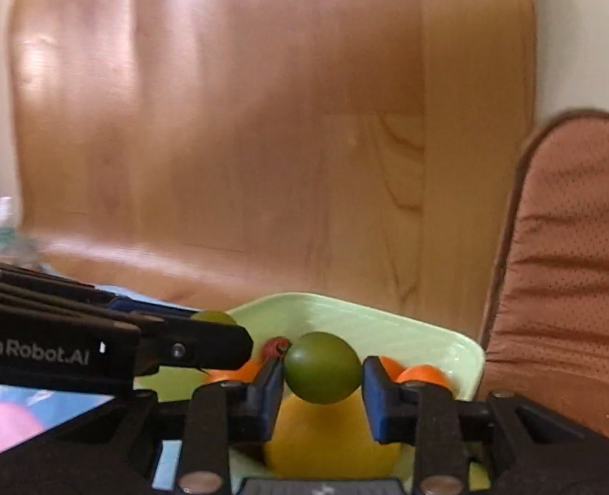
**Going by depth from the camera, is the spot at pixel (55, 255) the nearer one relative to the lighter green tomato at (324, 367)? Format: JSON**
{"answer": false}

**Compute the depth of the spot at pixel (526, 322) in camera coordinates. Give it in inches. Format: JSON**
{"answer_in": 12.2}

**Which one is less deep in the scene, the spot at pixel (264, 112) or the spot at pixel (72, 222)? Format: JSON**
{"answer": "spot at pixel (264, 112)"}

